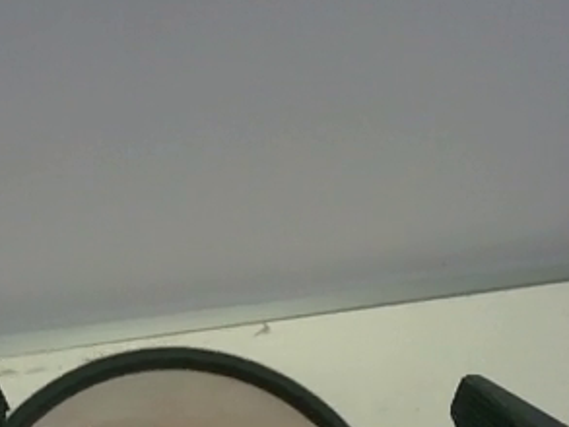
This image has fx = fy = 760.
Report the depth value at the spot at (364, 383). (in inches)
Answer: Roughly 26.7 inches from the viewpoint.
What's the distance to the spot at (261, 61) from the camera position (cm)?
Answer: Approximately 51.5 centimetres.
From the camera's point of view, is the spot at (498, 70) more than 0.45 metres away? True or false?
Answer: True.
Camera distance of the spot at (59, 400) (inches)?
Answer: The camera is 12.9 inches from the spot at (59, 400).
